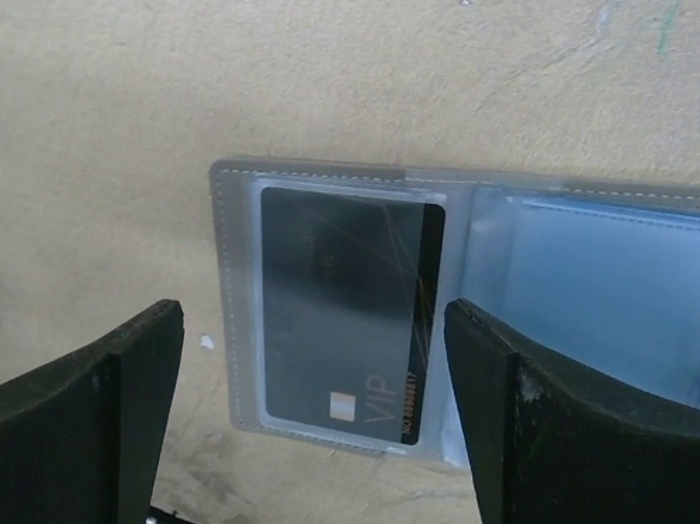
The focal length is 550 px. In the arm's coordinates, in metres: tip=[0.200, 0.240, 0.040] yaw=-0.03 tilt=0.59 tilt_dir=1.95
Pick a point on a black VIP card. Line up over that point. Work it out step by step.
Black VIP card: pixel (343, 309)
Spot straight below the gripper: (331, 281)
Gap right in the image: about 0.003 m
Gap up in the image: about -0.010 m
Image right, in the arm's axes = (cos(yaw), sin(yaw)) = (cos(-0.03), sin(-0.03)) = (1.000, -0.030)
Image up, in the arm's axes = (-sin(yaw), cos(yaw)) = (0.030, 1.000)
Move = gap right * image right + gap up * image up = 0.003 * (1.000, -0.030) + (-0.010) * (0.030, 1.000) = (0.003, -0.010) m
Goal = tip + move = (0.200, 0.240) + (0.003, -0.010) = (0.203, 0.230) m
Distance to move = sqrt(0.003^2 + (-0.010)^2) = 0.010 m
Lined up to begin with (within 0.02 m)? 0.010 < 0.02, so yes
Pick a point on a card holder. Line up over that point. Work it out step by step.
Card holder: pixel (610, 281)
Spot straight below the gripper: (331, 281)
Gap right in the image: about 0.077 m
Gap up in the image: about 0.009 m
Image right, in the arm's axes = (cos(yaw), sin(yaw)) = (cos(-0.03), sin(-0.03)) = (1.000, -0.030)
Image up, in the arm's axes = (-sin(yaw), cos(yaw)) = (0.030, 1.000)
Move = gap right * image right + gap up * image up = 0.077 * (1.000, -0.030) + 0.009 * (0.030, 1.000) = (0.077, 0.007) m
Goal = tip + move = (0.200, 0.240) + (0.077, 0.007) = (0.277, 0.247) m
Distance to move = sqrt(0.077^2 + 0.007^2) = 0.077 m
Lined up to begin with (within 0.02 m)? 0.077 >= 0.02, so no
